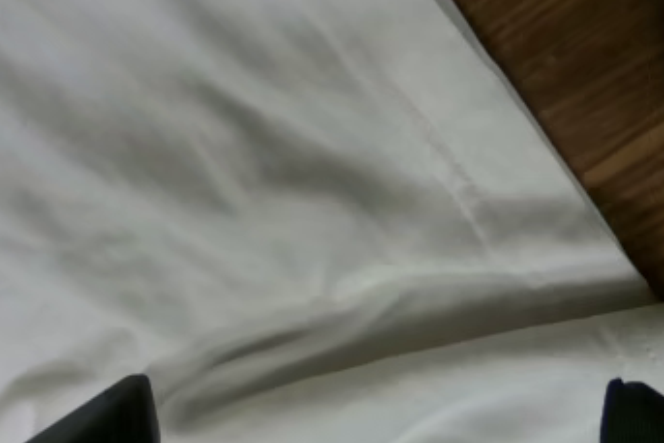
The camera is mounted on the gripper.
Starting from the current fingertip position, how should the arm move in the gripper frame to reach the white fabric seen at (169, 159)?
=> 6.1 centimetres to the left; 0.5 centimetres up; 8.5 centimetres forward
